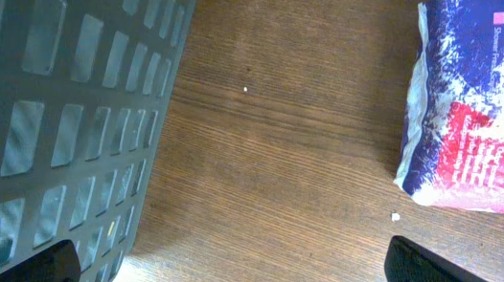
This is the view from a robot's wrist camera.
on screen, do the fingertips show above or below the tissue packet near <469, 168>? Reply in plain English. In the frame, the fingertips are below the tissue packet near <469, 168>.
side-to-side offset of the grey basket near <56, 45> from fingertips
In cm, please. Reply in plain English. It comes to 6.4 centimeters left.
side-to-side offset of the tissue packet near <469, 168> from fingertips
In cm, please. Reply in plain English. It comes to 13.2 centimeters right.
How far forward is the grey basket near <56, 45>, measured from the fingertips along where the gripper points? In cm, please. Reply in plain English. About 4.6 centimeters along the axis.
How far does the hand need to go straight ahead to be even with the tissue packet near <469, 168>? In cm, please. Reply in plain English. The tissue packet near <469, 168> is 8.0 centimeters ahead.
